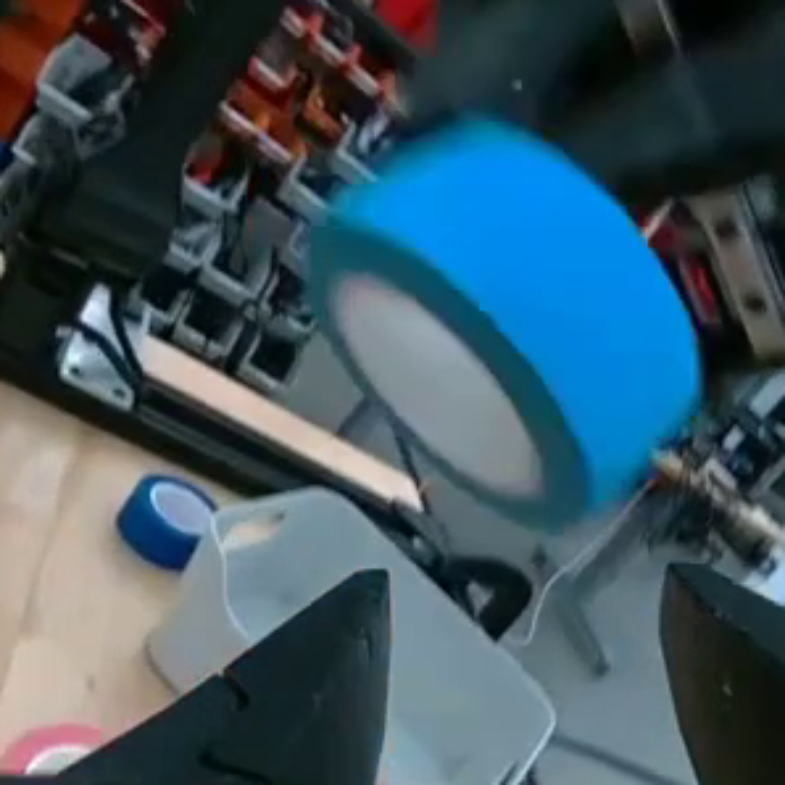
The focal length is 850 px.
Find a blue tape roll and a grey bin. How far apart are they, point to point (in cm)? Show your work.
Blue tape roll: at (486, 275), depth ≈ 10.6 cm
Grey bin: at (288, 541), depth ≈ 51.0 cm
Gap in the image plane ≈ 12.3 cm
Depth gap = 51.0 − 10.6 = 40.4 cm
Straight-line distance = √(gap in the image plane² + depth gap²) = √(12.3² + 40.4²) = 42.2 cm
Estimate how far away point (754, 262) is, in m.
0.197
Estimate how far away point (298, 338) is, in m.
2.259
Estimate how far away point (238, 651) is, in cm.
39.9
